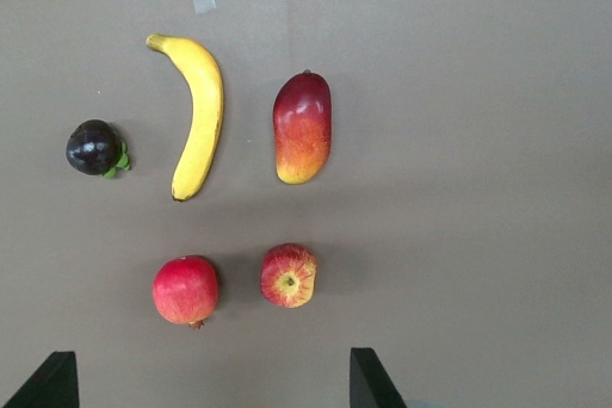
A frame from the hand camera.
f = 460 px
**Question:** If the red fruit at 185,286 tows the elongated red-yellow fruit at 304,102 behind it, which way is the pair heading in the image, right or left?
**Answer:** left

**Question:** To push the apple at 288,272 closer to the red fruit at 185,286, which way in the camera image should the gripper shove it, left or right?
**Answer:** left

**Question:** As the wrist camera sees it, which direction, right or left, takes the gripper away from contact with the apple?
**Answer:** left

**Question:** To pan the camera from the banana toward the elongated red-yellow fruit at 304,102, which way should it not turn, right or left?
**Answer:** left

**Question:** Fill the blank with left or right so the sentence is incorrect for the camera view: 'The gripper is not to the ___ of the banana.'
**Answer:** right

